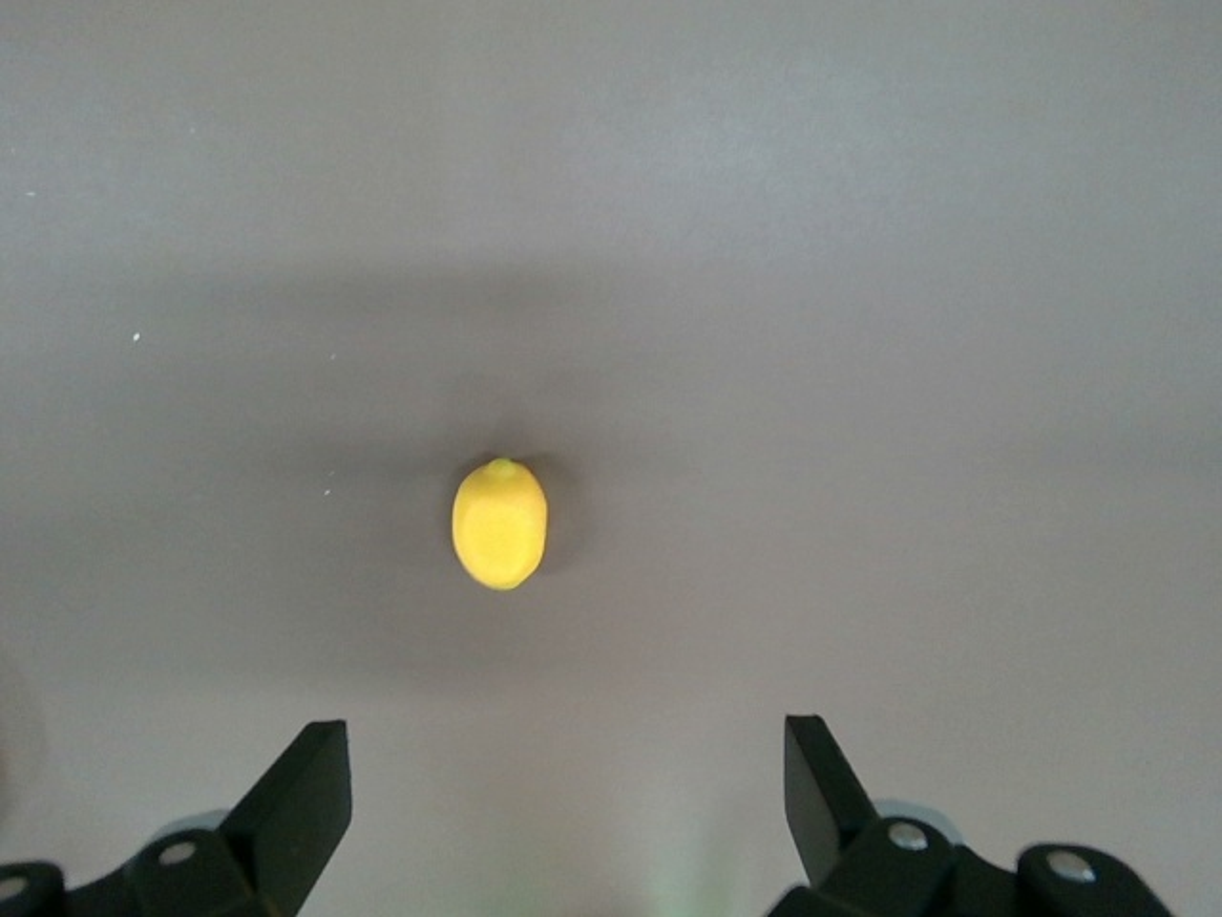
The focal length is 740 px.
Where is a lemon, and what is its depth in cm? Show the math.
Pixel: (499, 501)
Endpoints: (500, 459), (500, 589)
Size in the image = 589 - 459 = 130 px
Real size ≈ 8.7 cm
Distance from the camera = focal length · real size / size in the image = 740 · 8.7 / 130 = 49.5 cm
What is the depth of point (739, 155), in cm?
44.8
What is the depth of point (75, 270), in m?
0.474
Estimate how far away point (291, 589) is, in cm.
54.8
